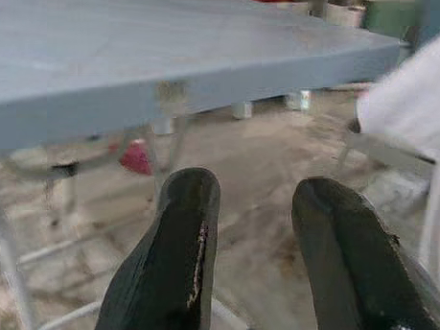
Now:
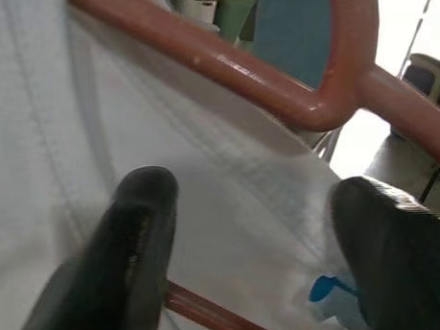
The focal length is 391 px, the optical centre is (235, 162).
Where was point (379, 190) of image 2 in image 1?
on the gripper
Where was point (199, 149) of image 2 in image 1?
out of view
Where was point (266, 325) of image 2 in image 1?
out of view
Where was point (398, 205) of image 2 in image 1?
on the gripper
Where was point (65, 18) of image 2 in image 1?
out of view
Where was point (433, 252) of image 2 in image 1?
on the gripper
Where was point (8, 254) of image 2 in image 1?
out of view
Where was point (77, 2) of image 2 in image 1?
out of view
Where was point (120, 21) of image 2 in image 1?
out of view
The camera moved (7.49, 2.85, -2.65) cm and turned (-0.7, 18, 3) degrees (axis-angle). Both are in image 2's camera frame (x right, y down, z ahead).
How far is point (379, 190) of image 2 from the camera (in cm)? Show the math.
In image 1: it moves with the camera, so can't triangulate
Depth by eye ≈ 9.4 cm
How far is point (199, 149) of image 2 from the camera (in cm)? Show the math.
In image 1: out of view, so can't triangulate
Depth by eye ≈ 11.4 cm
